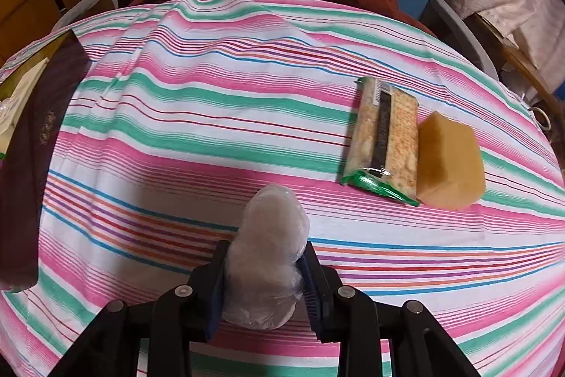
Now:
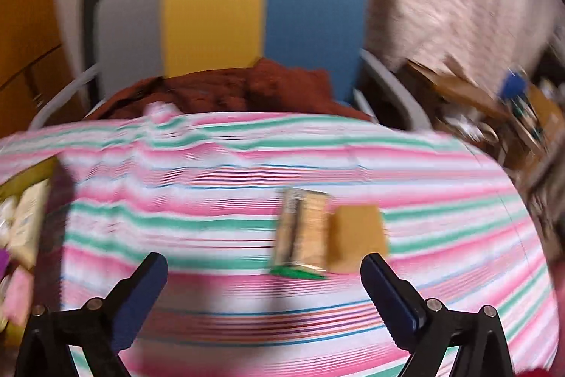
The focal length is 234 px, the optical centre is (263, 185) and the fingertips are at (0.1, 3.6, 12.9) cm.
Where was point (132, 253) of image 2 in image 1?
[143, 133]
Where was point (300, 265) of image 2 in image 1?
[388, 176]
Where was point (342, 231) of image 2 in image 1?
[444, 141]
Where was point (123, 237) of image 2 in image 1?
[132, 113]
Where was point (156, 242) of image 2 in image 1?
[181, 120]
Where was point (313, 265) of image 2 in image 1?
[404, 180]
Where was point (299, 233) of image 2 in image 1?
[386, 134]
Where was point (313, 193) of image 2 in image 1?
[400, 91]
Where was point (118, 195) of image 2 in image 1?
[134, 65]
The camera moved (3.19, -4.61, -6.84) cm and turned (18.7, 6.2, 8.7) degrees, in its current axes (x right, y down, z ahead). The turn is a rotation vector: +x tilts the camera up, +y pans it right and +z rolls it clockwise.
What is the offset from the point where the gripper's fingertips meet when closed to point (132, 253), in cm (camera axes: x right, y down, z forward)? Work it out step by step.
In image 1: (143, 133)
Lens distortion: too large to triangulate
Depth by eye ~ 21.2 cm
Right of the camera ~ -14.0 cm
Down from the camera ~ 7.2 cm
From the fingertips = (right, down, depth) - fingertips = (-14.0, 7.2, 21.2) - (0.1, 3.6, 12.9) = (-14.1, 3.6, 8.3) cm
Between the fingers? no
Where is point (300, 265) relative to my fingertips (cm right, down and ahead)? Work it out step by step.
In image 1: (388, 176)
Lens distortion: too large to triangulate
Depth by eye ~ 20.5 cm
Right of the camera ~ 3.4 cm
Down from the camera ~ 7.4 cm
From the fingertips = (right, down, depth) - fingertips = (3.4, 7.4, 20.5) - (0.1, 3.6, 12.9) = (3.3, 3.8, 7.6) cm
Between the fingers? no
